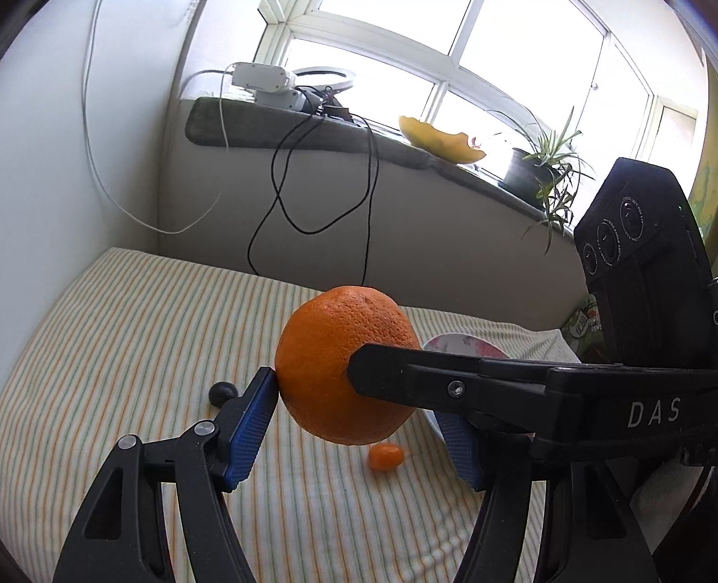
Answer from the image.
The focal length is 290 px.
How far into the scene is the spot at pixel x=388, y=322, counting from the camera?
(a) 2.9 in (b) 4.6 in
b
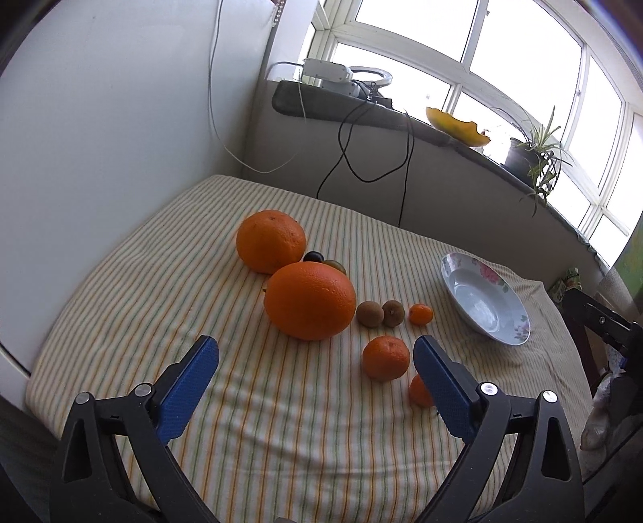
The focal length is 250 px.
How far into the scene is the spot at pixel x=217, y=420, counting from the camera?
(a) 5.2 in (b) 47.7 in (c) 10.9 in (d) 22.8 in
a
